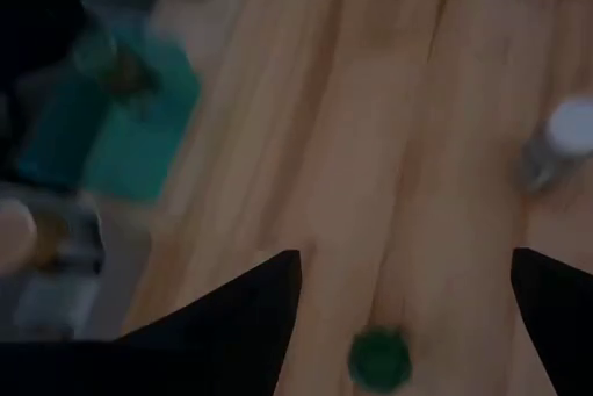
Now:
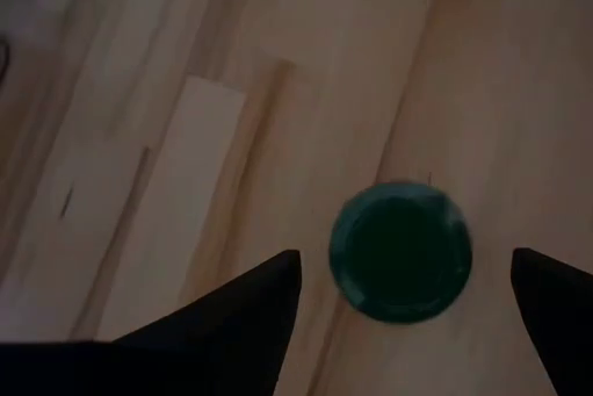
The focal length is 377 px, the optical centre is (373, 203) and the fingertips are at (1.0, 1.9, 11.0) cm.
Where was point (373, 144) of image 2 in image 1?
[368, 287]
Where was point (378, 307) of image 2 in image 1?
[371, 387]
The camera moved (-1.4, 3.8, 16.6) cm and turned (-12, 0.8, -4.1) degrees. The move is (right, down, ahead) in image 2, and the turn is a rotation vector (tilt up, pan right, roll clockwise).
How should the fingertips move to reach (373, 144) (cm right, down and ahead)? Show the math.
Match in image 1: (368, 287)
Lens distortion: small
Without the rotation = (368, 287) rotated by (12, -0.8, 4.1) degrees = (360, 206)
Parallax in y = 206 - 144 = 62 px
Pixels from centre = 206 - 203 = 3 px
Depth = (focal length × move down - pixels from centre × move ahead) / parallax = (377 × 3.8 - 3 × 16.6) / 62 = (1432.6 - 49.8) / 62 = 1382.8 / 62 = 22.3 cm
Right of the camera = (x - centre x) × depth / focal length = (373 - 373) × 22.3 / 377 = 0.0 cm
Down from the camera = (y - centre y) × depth / focal length = (144 - 203) × 22.3 / 377 = -3.5 cm
Offset = (right, down, depth) - fingertips = (0.0, -3.5, 22.3) - (1.0, 1.9, 11.0) = (-1.0, -5.4, 11.3) cm
Between the fingers? no
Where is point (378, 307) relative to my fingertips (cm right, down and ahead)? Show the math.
Match in image 1: (371, 387)
Lens distortion: small
Without the rotation = (371, 387) rotated by (12, -0.8, 4.1) degrees = (357, 296)
Parallax in x = 357 - 378 = -21 px
Pixels from centre = 357 - 373 = -16 px
Depth = (focal length × move right - pixels from centre × move ahead) / parallax = (377 × (-1.4) - (-16) × 16.6) / (-21) = (-527.8 - (-265.6)) / (-21) = -262.2 / (-21) = 12.5 cm
Right of the camera = (x - centre x) × depth / focal length = (378 - 373) × 12.5 / 377 = 0.2 cm
Down from the camera = (y - centre y) × depth / focal length = (307 - 203) × 12.5 / 377 = 3.4 cm
Offset = (right, down, depth) - fingertips = (0.2, 3.4, 12.5) - (1.0, 1.9, 11.0) = (-0.8, 1.5, 1.5) cm
Between the fingers? no
